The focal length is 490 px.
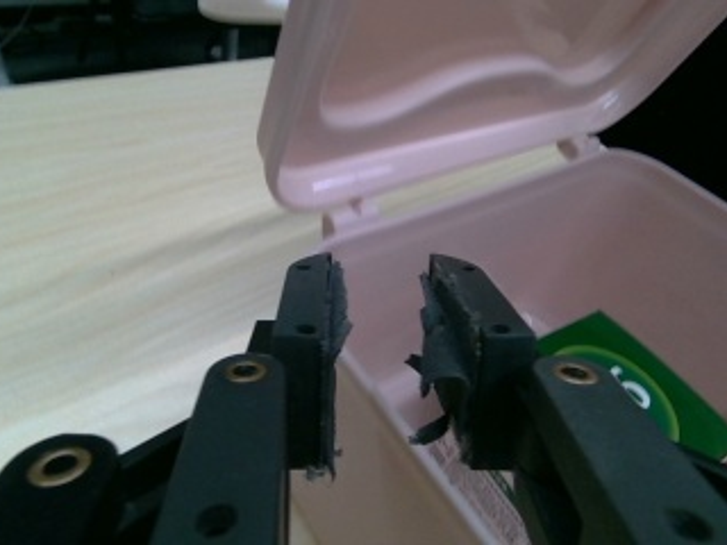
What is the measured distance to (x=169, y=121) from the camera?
0.417 meters

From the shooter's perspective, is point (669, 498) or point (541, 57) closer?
point (669, 498)

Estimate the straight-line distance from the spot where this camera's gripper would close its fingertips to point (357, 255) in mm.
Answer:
65

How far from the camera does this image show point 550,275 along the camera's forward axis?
0.297 m

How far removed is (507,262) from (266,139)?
150mm

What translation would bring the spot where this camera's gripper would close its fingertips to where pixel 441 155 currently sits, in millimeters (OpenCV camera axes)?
(28, -55, 89)

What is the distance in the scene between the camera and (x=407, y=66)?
0.176 meters

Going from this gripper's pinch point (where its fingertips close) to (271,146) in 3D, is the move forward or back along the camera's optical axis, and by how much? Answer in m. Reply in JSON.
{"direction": "forward", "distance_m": 0.043}

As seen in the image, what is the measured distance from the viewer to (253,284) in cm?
31.0

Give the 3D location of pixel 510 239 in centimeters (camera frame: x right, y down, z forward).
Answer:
(7.1, -1.6, 24.6)

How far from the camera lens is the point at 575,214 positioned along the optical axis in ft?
0.888

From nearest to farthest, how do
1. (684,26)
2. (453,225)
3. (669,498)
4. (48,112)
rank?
(669,498) → (453,225) → (684,26) → (48,112)

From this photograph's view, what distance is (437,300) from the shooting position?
103 mm

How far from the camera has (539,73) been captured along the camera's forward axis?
0.219 m

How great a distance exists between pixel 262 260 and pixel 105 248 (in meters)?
0.099

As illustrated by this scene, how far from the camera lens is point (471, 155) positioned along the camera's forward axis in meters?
0.212

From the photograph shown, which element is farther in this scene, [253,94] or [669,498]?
[253,94]

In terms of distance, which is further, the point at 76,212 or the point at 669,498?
the point at 76,212

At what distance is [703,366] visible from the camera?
266mm

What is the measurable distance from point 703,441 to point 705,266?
0.096 meters

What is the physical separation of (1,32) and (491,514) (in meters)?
1.948

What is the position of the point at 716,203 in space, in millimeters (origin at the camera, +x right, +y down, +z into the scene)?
(170, -33, 245)

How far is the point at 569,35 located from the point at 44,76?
1.789m

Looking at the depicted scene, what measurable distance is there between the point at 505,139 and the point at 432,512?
163mm

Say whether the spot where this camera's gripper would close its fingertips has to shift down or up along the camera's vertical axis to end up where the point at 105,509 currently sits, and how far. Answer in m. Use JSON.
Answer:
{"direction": "down", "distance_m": 0.019}

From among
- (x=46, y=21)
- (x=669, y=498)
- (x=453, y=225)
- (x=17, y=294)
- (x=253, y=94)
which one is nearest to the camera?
(x=669, y=498)

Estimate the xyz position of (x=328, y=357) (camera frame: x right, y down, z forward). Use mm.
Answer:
(-6, 14, 78)
